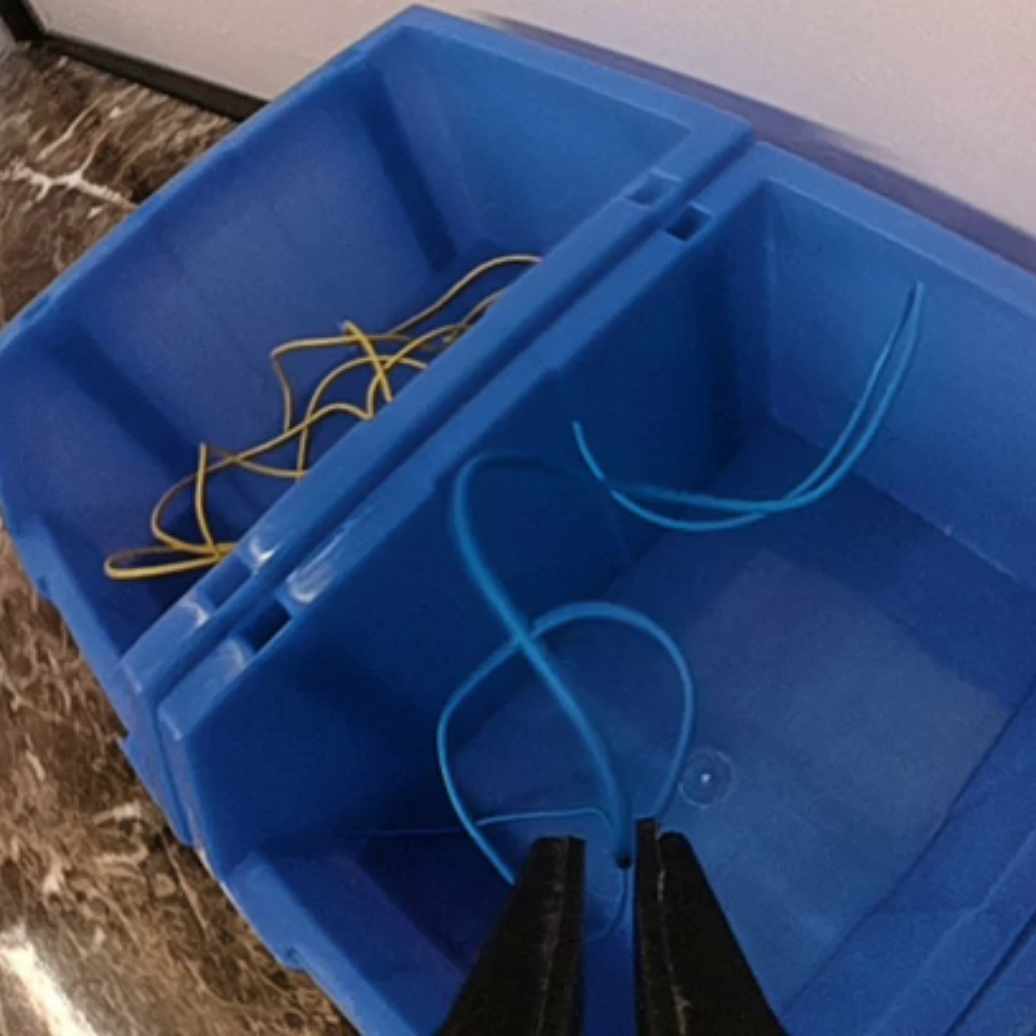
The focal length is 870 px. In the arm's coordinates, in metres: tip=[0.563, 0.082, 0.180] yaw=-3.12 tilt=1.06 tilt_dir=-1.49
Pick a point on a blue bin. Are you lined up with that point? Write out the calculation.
Blue bin: at (938, 656)
Where the gripper would land, going straight down: (671, 921)
Offset right in the image ≈ 0.085 m
Offset up in the image ≈ 0.073 m
Image right, in the arm's axes = (cos(yaw), sin(yaw)) = (cos(-3.12), sin(-3.12)) = (-1.000, -0.022)
Image up, in the arm's axes = (-sin(yaw), cos(yaw)) = (0.022, -1.000)
Move = offset right * image right + offset up * image up = 0.085 * (-1.000, -0.022) + 0.073 * (0.022, -1.000) = (-0.083, -0.075) m
Goal = tip + move = (0.563, 0.082) + (-0.083, -0.075) = (0.480, 0.007) m
Length of the move = sqrt((-0.083)^2 + (-0.075)^2) = 0.112 m
Lined up (within 0.02 m)? 0.112 >= 0.02, so no
